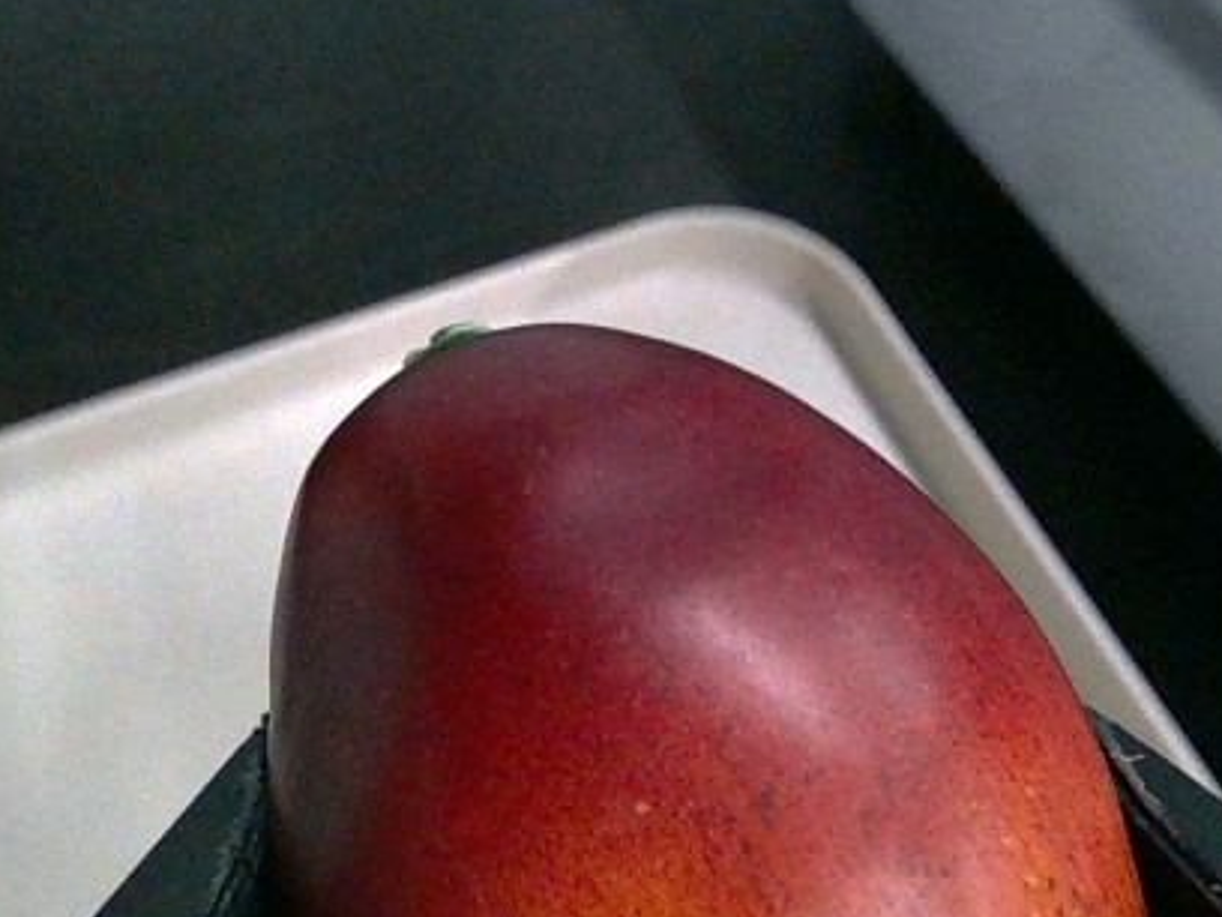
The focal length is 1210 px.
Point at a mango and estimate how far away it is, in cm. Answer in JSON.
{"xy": [693, 750], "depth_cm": 6.9}
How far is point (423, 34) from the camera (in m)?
0.300
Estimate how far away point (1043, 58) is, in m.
0.197
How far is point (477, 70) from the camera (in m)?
0.290
